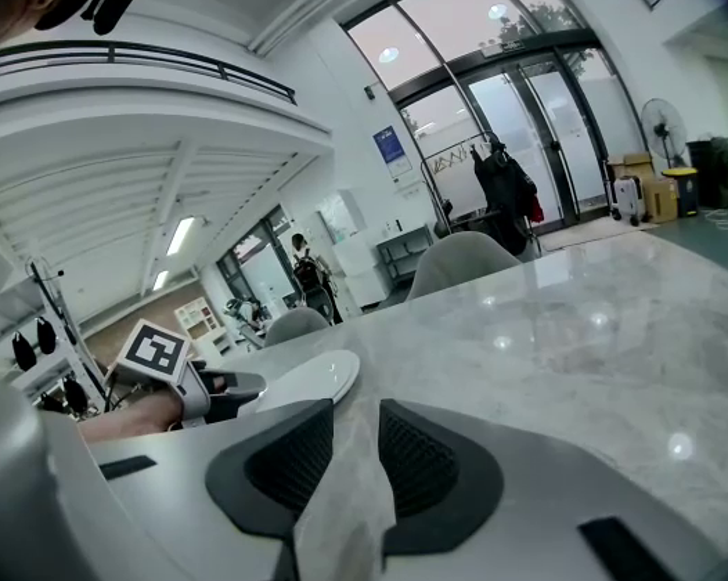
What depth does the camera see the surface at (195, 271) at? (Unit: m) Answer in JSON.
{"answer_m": 4.603}
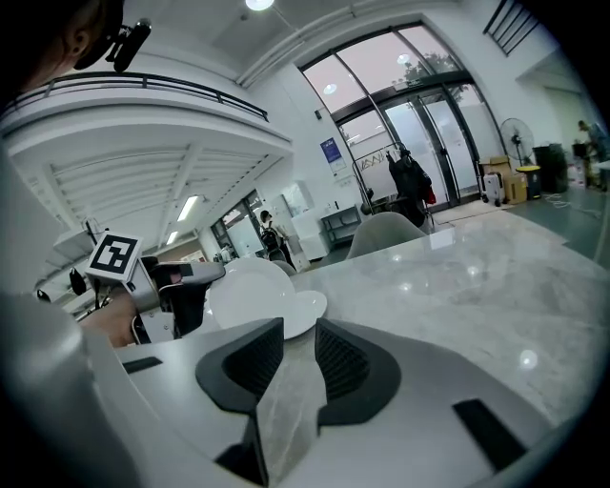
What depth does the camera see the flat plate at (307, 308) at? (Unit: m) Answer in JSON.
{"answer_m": 0.311}
